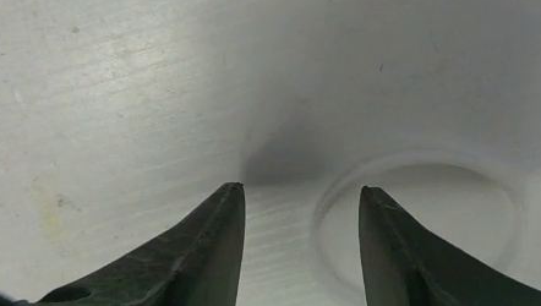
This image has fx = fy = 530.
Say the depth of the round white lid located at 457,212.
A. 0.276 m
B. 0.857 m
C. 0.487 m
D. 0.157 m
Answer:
D. 0.157 m
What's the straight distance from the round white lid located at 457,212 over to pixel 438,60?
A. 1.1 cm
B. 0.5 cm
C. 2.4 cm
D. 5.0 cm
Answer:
D. 5.0 cm
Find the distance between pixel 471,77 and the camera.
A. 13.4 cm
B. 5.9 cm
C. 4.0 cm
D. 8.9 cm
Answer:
A. 13.4 cm
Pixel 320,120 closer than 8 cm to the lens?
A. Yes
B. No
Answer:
B. No
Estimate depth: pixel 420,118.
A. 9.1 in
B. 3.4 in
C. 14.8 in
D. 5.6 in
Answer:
D. 5.6 in
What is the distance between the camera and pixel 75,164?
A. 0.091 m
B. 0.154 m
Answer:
B. 0.154 m
